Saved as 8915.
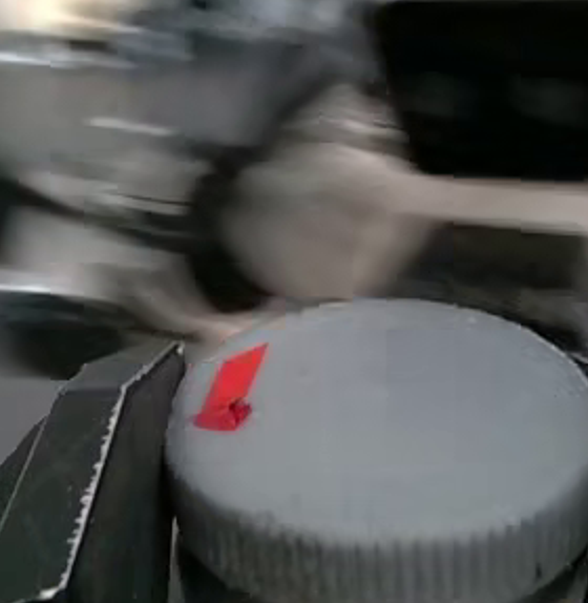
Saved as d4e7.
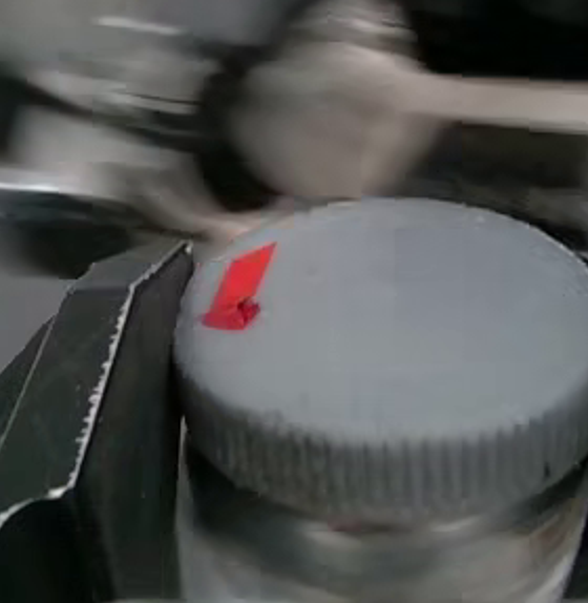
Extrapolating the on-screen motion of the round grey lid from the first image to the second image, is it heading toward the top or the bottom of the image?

The top.

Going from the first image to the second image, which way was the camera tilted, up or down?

Down.

